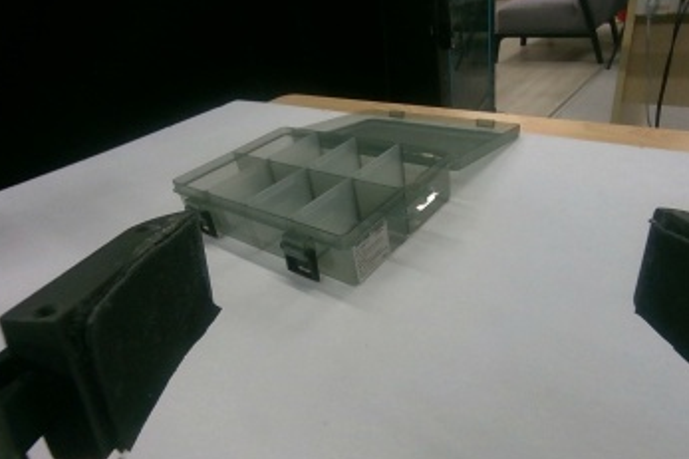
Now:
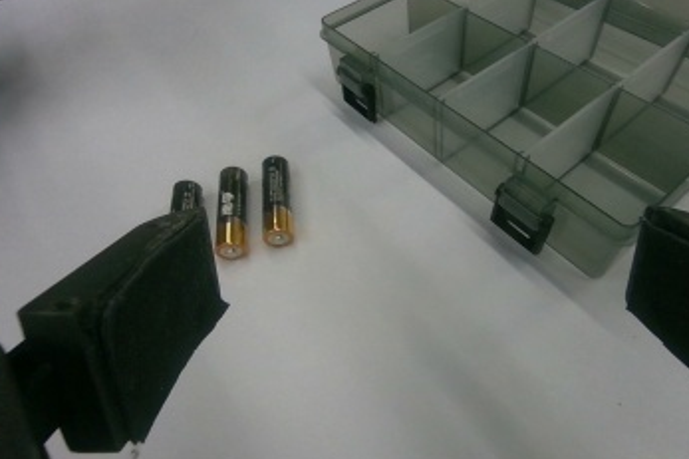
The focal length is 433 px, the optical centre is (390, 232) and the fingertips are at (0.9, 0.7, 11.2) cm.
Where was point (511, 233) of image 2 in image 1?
[301, 274]
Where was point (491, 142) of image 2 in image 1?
[270, 217]
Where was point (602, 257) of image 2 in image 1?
[353, 270]
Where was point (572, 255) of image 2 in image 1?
[339, 276]
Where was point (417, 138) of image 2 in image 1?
[246, 239]
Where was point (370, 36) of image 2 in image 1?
[209, 184]
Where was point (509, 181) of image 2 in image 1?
[284, 235]
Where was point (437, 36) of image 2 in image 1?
[253, 177]
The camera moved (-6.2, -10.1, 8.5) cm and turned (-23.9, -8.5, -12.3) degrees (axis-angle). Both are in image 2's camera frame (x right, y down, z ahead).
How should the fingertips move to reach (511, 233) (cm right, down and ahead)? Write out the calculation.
Match in image 1: (301, 274)
Lens distortion: small
Corrected for the turn = (301, 274) rotated by (23.9, 8.5, 12.3) degrees = (377, 76)
Disparity in y = 76 - 233 = -157 px
Pixels from centre = 76 - 232 = -156 px
Depth = (focal length * move down - pixels from centre * move ahead) / disparity = (433 * (-10.1) - (-156) * 8.5) / (-157) = (-4373.3 - (-1326)) / (-157) = -3047.3 / (-157) = 19.4 cm
Right of the camera = (x - centre x) * depth / focal length = (511 - 390) * 19.4 / 433 = 5.4 cm
Down from the camera = (y - centre y) * depth / focal length = (233 - 232) * 19.4 / 433 = 0.0 cm
Offset = (right, down, depth) - fingertips = (5.4, 0.0, 19.4) - (0.9, 0.7, 11.2) = (4.5, -0.7, 8.2) cm
Is that point where the fingertips would close? no
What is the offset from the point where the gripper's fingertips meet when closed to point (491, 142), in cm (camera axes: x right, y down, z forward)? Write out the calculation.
Match in image 1: (270, 217)
Lens distortion: small
Corrected for the turn = (270, 217) rotated by (23.9, 8.5, 12.3) degrees = (354, 5)
Disparity in x = 354 - 491 = -137 px
Pixels from centre = 354 - 390 = -36 px
Depth = (focal length * move right - pixels from centre * move ahead) / disparity = (433 * (-6.2) - (-36) * 8.5) / (-137) = (-2684.6 - (-306)) / (-137) = -2378.6 / (-137) = 17.4 cm
Right of the camera = (x - centre x) * depth / focal length = (491 - 390) * 17.4 / 433 = 4.1 cm
Down from the camera = (y - centre y) * depth / focal length = (142 - 232) * 17.4 / 433 = -3.6 cm
Offset = (right, down, depth) - fingertips = (4.1, -3.6, 17.4) - (0.9, 0.7, 11.2) = (3.2, -4.3, 6.2) cm
Is that point where the fingertips would close? no
